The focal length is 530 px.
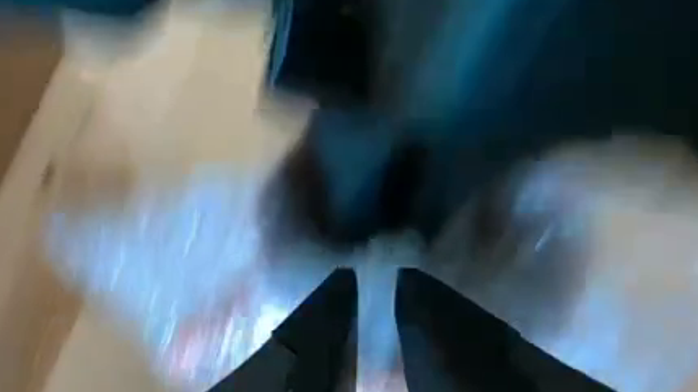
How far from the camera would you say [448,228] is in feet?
0.450

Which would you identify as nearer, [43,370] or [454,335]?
[454,335]

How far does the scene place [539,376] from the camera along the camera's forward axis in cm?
6.4

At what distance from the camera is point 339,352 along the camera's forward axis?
6.9cm

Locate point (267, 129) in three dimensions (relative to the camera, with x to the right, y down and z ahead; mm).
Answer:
(-46, -38, 299)

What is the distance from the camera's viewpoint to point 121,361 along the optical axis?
225 millimetres

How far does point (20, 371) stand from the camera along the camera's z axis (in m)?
0.220

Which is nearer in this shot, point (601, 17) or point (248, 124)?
point (601, 17)

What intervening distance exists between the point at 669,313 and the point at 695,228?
58 millimetres

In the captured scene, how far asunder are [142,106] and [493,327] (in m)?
0.275

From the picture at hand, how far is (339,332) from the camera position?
0.075m

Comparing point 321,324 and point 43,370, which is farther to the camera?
point 43,370

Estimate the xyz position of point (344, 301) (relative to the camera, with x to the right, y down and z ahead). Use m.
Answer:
(-0.001, 0.018, 0.088)

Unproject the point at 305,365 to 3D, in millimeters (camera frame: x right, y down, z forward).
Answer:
(-5, 21, 65)

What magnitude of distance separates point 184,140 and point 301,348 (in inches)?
9.57

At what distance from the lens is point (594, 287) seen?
0.249m

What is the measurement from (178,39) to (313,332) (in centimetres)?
30.5

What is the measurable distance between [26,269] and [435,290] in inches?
8.99

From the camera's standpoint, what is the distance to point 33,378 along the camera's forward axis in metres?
0.219

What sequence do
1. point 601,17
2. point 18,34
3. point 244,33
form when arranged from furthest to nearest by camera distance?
point 244,33 > point 18,34 > point 601,17

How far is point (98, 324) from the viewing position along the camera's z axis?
0.764ft

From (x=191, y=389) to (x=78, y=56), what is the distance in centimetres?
22.2

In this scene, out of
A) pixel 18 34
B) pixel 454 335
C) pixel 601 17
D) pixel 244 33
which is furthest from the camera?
pixel 244 33
